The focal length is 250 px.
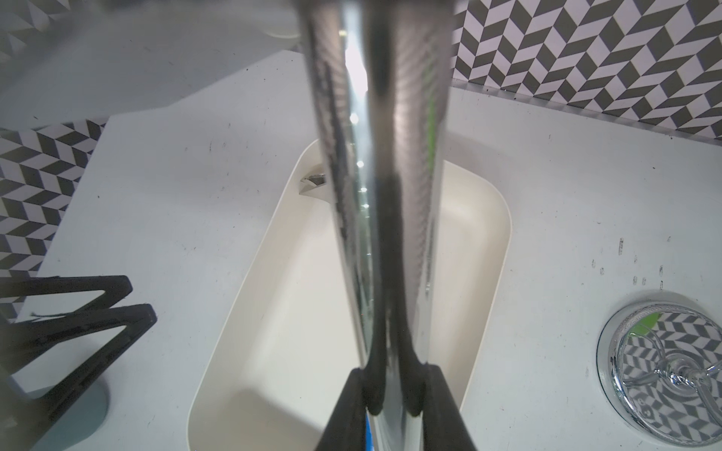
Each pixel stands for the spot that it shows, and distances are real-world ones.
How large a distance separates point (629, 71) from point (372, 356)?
1.462 feet

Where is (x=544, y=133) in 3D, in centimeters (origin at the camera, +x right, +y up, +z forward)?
(25.9, 13.6, 37.7)

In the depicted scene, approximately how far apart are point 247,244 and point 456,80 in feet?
1.28

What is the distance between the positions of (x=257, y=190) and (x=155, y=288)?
19.6 cm

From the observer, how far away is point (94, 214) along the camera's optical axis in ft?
1.30

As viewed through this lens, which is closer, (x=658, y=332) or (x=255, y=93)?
(x=658, y=332)

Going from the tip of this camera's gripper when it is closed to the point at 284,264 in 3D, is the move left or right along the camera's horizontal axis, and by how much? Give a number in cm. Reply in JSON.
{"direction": "left", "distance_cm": 12.5}

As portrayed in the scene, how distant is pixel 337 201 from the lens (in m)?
0.11

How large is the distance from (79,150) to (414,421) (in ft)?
2.04

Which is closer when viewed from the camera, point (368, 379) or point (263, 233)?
point (368, 379)

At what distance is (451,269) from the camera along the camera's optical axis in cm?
34.8

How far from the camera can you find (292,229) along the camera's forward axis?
35.5cm

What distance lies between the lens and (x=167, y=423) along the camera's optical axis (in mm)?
336

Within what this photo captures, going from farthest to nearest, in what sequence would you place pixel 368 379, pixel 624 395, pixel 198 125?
pixel 198 125 → pixel 624 395 → pixel 368 379

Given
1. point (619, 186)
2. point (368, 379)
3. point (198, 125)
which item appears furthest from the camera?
point (198, 125)

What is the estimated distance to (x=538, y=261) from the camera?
1.128ft

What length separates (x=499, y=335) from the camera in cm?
32.9

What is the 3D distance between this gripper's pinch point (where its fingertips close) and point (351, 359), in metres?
0.26

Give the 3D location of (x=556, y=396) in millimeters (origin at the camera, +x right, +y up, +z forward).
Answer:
(231, -190, 312)

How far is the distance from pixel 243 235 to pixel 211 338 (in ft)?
0.46

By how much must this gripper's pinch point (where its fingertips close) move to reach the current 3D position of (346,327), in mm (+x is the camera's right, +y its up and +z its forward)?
(-36, -70, 245)

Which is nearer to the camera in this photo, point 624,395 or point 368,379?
point 368,379

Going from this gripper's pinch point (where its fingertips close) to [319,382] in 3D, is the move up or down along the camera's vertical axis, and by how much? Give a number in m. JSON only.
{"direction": "down", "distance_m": 0.132}

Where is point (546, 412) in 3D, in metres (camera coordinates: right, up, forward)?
(0.217, -0.207, 0.310)

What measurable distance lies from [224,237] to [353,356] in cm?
24.5

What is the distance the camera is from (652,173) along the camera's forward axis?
35.6 centimetres

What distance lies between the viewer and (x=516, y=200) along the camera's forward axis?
0.36 meters
